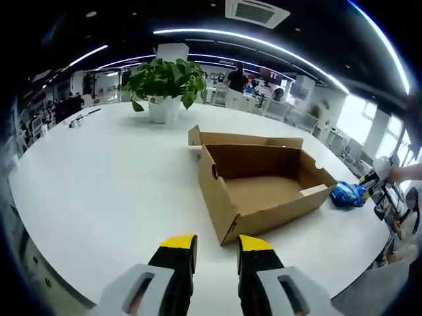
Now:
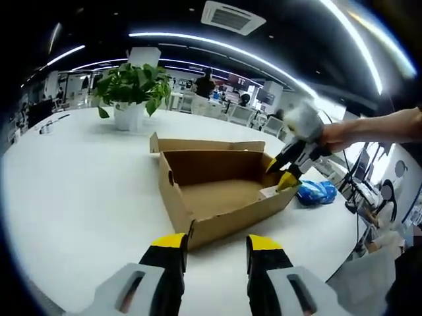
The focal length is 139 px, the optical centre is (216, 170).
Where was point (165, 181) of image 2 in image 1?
[206, 175]
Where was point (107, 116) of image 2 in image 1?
[142, 109]
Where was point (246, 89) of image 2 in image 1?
[279, 84]
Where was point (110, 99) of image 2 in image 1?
[144, 93]
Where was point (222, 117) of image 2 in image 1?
[256, 111]
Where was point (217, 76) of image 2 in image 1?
[248, 69]
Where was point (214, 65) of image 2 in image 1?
[244, 59]
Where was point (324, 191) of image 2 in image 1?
[356, 194]
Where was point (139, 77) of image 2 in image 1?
[173, 71]
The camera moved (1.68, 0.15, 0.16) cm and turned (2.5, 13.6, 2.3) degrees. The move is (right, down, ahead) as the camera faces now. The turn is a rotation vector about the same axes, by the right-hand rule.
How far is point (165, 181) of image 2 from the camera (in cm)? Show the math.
Match in image 1: (206, 175)
Lens distortion: small
With the camera's turn undone = (206, 175) rotated by (-2.5, -13.6, -2.3) degrees = (172, 183)
Parallax in x = 172 - 165 = 7 px, too small to triangulate
Estimated depth: about 22.1 cm
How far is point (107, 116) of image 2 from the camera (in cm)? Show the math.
Match in image 1: (142, 109)
Lens distortion: too large to triangulate
Estimated depth: about 43.6 cm
